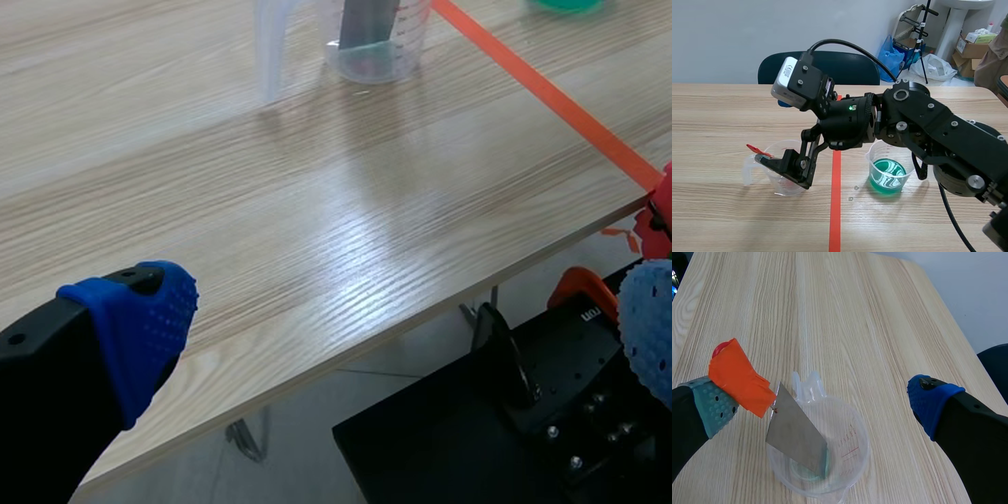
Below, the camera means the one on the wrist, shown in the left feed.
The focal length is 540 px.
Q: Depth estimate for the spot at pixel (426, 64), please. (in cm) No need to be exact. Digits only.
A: 42
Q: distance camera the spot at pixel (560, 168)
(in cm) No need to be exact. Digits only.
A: 35
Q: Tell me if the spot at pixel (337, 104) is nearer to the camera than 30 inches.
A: Yes
